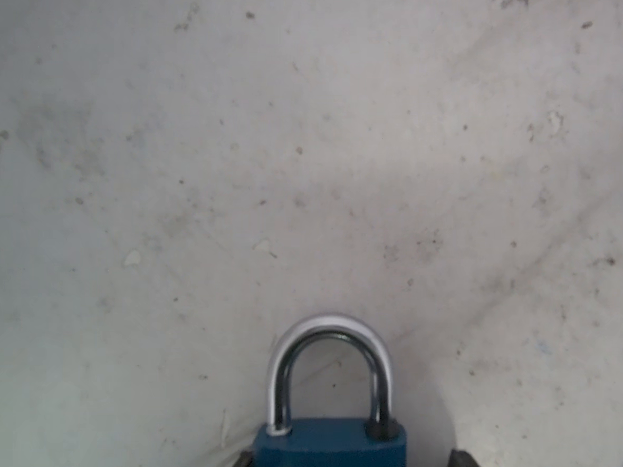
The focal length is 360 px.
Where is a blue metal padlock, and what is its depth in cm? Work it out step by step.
Pixel: (330, 466)
Edge pixels: (253, 452), (405, 452)
Apparent size = 405 - 253 = 152 px
Real size: about 3.6 cm
Distance from the camera = focal length * real size / apparent size = 360 * 3.6 / 152 = 8.5 cm
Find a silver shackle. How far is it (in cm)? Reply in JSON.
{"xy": [326, 325], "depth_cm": 9.3}
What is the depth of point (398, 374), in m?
0.096
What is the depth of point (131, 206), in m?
0.092
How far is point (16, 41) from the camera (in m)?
0.089
